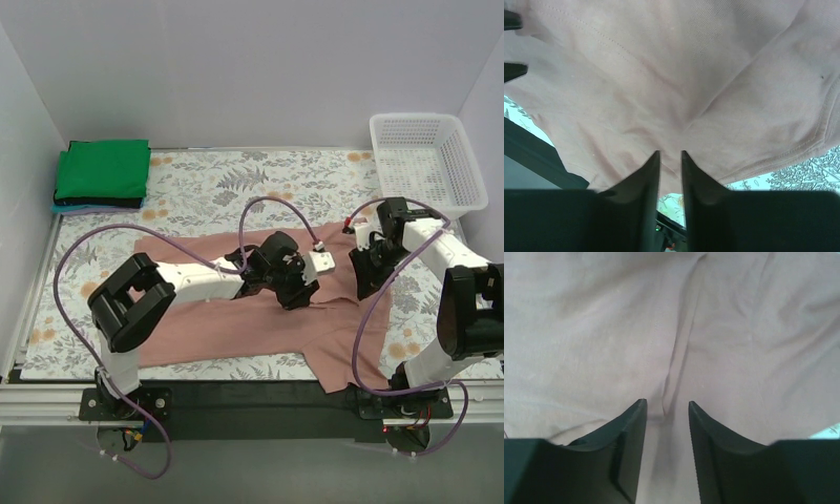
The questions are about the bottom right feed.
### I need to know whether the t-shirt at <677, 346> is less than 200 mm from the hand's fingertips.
Yes.

